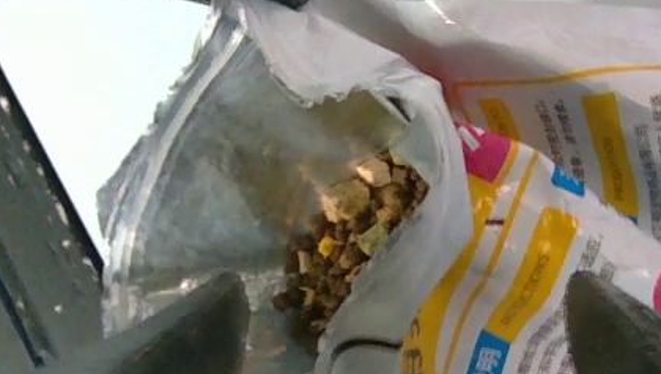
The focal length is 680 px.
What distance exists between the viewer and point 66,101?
42.4 cm

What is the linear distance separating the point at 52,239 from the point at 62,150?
54 mm

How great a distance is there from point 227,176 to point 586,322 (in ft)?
0.56

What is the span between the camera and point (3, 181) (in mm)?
431

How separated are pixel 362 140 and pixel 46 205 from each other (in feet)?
0.73

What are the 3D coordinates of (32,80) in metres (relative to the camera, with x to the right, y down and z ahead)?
(-0.178, -0.064, 0.431)

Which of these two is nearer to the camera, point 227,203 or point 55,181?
point 227,203

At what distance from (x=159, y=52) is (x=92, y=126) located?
0.198 ft

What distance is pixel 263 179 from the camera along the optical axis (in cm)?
28.5

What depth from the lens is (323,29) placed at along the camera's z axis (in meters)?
0.20

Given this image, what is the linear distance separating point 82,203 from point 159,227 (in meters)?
0.16

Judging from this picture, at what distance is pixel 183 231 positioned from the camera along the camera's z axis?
0.28 meters

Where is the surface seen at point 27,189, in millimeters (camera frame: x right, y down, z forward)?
(-179, 2, 426)

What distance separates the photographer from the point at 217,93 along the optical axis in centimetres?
22.8

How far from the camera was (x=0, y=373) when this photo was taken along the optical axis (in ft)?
1.39

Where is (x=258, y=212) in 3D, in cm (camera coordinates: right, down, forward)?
(-3.0, 1.1, 29.5)

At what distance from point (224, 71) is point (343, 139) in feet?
0.28

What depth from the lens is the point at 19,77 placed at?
0.43 metres

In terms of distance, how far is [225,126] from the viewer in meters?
0.25
